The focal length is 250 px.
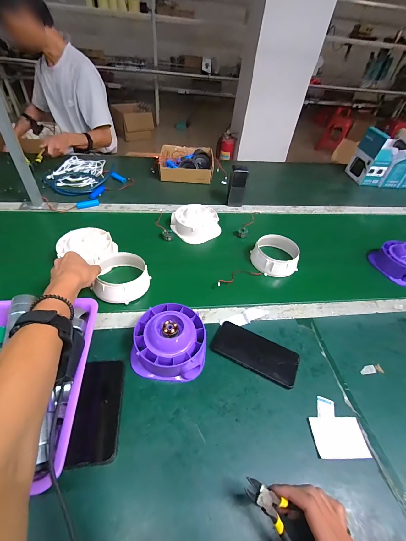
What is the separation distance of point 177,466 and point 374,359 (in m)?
0.427

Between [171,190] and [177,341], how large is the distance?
668 mm

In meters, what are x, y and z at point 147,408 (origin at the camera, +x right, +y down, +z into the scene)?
(-0.090, 0.223, 0.400)

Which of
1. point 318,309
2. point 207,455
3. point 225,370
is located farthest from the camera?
point 318,309

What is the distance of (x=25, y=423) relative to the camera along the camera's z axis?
0.743 ft

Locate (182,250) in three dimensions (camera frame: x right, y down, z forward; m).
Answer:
(-0.068, -0.066, 0.786)

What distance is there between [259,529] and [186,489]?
10.0 centimetres

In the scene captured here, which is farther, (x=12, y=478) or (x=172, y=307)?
(x=172, y=307)

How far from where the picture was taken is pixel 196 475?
1.132 ft

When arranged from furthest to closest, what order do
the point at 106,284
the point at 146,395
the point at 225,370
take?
the point at 106,284
the point at 225,370
the point at 146,395

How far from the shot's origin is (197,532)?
0.307m

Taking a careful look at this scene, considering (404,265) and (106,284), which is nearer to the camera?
(106,284)

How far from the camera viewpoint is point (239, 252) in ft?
2.469

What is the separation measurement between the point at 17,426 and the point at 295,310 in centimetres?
51.9

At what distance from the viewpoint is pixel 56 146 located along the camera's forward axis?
3.156 feet

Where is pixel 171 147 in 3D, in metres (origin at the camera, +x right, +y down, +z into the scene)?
(-0.133, -0.512, 1.006)

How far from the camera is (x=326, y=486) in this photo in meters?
0.347

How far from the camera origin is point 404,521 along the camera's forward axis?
0.326 m

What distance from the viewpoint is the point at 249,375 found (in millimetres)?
453

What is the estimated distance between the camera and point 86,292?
1.854ft

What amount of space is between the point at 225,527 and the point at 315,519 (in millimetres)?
113

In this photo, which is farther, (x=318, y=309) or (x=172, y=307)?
(x=318, y=309)

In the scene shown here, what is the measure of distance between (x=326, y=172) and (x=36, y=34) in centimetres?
130.5
